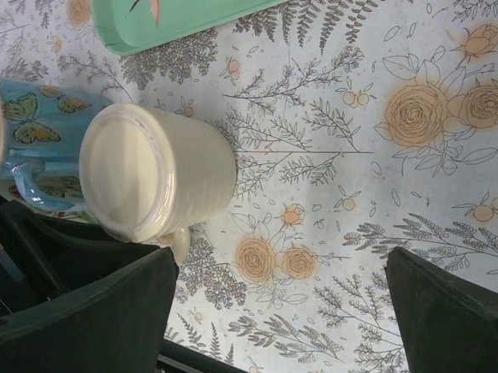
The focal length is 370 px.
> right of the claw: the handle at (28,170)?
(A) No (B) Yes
A
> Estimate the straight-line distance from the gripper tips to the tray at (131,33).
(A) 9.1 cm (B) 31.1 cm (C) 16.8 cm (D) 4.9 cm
B
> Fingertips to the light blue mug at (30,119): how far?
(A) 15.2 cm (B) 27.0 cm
B
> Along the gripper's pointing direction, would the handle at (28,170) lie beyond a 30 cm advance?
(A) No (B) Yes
A
